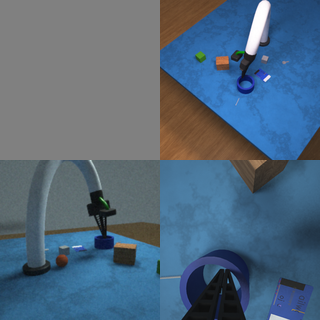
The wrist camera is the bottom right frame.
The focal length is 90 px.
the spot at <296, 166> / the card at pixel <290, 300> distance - 213 millimetres
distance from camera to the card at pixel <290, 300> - 160 millimetres
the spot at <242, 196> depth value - 152 millimetres
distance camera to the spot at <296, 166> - 142 millimetres
